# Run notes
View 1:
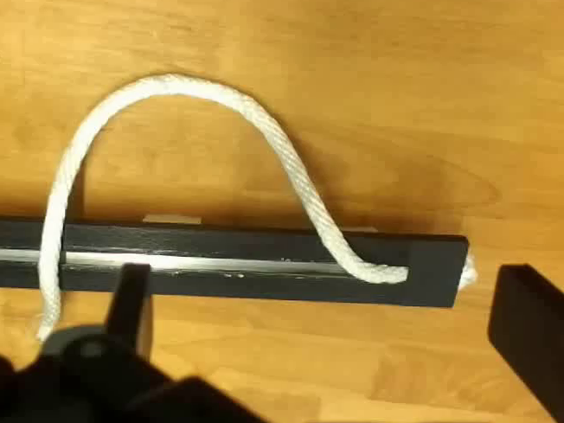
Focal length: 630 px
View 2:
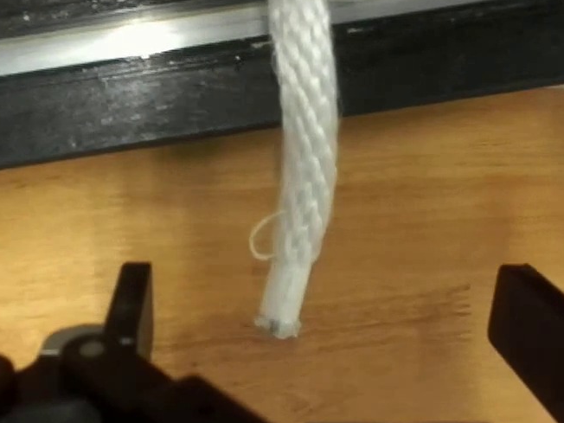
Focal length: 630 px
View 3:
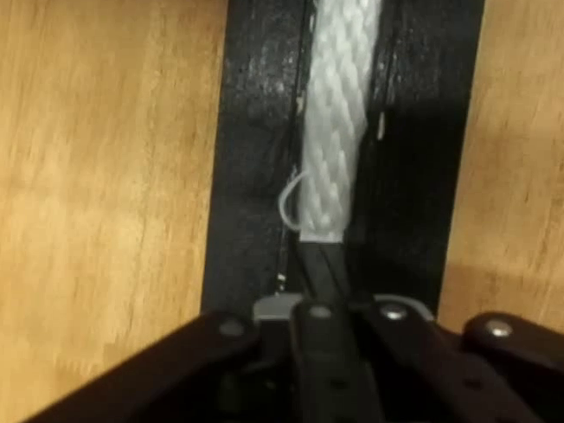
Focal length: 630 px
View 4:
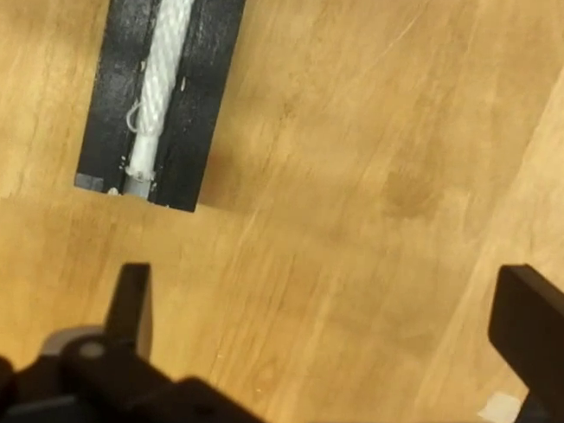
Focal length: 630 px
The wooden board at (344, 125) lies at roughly 403 millimetres from the camera.
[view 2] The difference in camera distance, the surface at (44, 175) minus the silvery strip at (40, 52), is 52 millimetres.
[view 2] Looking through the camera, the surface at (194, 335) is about 243 millimetres away.
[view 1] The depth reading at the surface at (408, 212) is 614 millimetres.
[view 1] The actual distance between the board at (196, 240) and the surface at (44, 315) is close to 161 millimetres.
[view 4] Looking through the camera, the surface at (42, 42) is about 371 millimetres away.
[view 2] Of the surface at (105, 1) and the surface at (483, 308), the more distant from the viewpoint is the surface at (483, 308).
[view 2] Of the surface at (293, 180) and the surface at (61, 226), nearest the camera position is the surface at (293, 180).
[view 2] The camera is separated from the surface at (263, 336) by 246 millimetres.
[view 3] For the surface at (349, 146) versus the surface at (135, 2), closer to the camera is the surface at (349, 146).
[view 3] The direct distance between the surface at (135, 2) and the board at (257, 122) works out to 94 millimetres.
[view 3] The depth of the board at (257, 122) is 181 millimetres.
